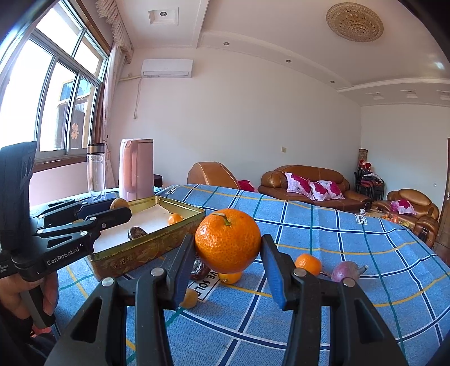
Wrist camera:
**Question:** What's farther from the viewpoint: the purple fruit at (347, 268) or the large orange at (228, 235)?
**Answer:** The purple fruit.

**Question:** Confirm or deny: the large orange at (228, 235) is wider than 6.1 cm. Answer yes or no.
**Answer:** No.

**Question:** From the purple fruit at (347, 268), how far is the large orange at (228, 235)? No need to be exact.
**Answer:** 22 cm.

